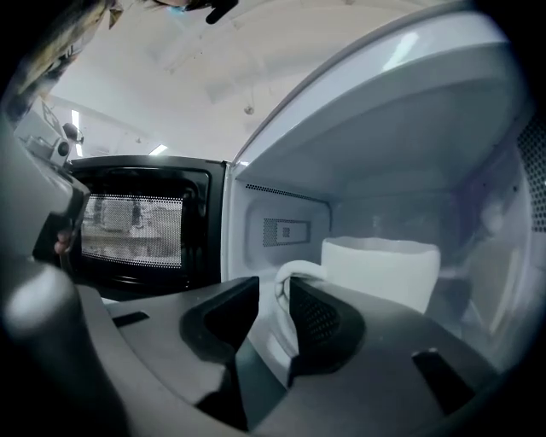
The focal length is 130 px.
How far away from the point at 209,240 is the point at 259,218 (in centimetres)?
8.9

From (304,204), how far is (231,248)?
0.19 meters

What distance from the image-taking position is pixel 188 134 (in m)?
2.16

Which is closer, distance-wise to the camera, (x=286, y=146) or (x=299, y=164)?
(x=286, y=146)

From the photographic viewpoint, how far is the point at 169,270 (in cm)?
16.4

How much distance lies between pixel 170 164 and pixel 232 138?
393.0cm

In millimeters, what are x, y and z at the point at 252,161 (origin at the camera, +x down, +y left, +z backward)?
(-60, 25, -136)

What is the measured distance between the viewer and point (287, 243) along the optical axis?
26.2 cm

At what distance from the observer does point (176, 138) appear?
1.95 m

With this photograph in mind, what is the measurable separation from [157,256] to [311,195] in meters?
0.32

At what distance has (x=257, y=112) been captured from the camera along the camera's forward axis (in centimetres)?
271.7

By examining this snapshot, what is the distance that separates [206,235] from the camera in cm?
17.9

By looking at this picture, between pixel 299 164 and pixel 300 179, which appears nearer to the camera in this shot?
pixel 299 164

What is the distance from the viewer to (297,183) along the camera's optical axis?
0.693 ft

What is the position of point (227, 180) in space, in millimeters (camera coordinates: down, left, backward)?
(-54, 73, -190)

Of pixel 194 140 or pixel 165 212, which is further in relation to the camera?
pixel 194 140

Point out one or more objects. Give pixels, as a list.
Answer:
- white ceramic cup (380, 269)

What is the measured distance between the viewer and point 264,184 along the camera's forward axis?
216mm
